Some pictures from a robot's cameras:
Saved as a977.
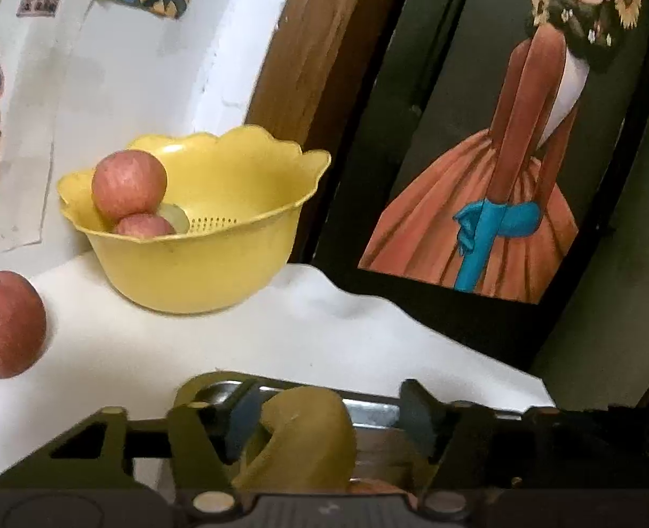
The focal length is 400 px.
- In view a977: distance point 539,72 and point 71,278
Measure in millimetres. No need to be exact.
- approximately 868 millimeters
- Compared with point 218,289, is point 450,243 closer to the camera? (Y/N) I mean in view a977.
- N
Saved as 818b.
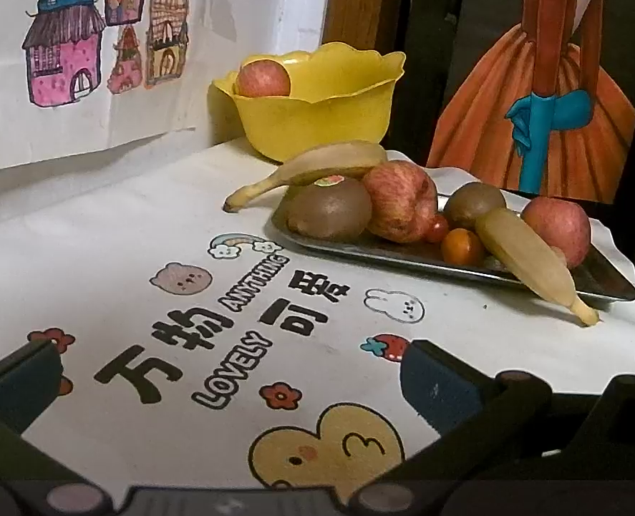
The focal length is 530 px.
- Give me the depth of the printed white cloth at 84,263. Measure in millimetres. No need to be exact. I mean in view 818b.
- approximately 298 millimeters
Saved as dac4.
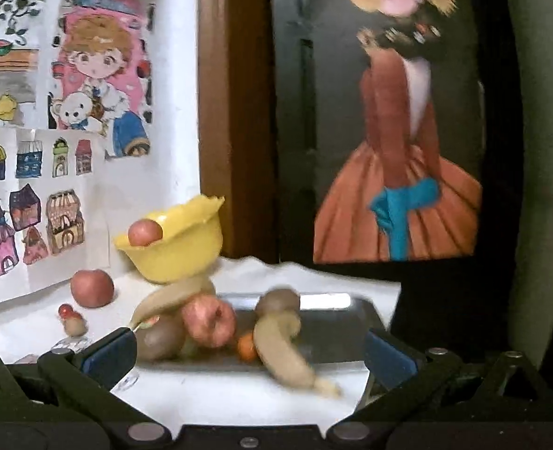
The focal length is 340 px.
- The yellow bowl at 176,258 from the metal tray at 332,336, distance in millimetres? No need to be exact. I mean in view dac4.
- approximately 291 millimeters
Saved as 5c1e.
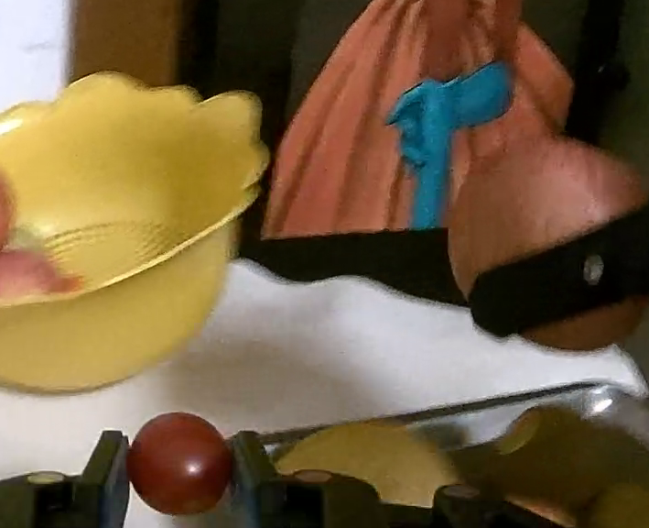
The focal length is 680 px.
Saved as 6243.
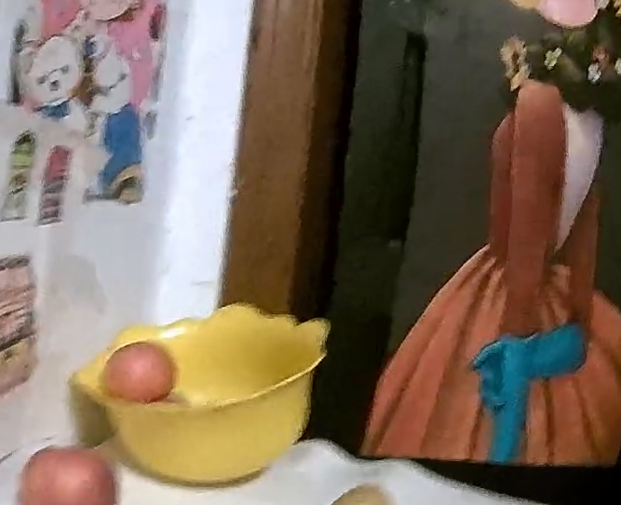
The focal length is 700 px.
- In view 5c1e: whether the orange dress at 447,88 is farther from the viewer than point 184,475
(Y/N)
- Y
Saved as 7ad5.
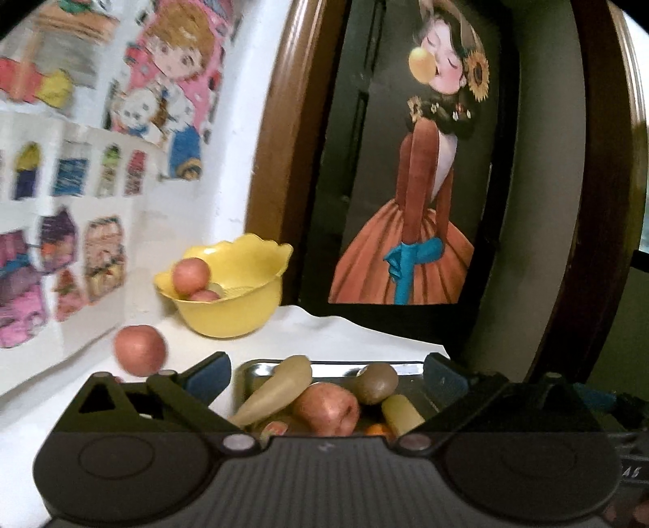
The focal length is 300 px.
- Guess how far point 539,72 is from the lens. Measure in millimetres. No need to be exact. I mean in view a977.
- approximately 668 millimeters
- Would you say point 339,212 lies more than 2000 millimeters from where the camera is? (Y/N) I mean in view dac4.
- N
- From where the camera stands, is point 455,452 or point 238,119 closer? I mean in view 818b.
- point 455,452
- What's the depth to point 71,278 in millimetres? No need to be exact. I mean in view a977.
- approximately 291 millimeters
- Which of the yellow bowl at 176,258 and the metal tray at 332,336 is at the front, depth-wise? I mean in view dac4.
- the metal tray
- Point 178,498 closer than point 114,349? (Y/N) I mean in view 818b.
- Y
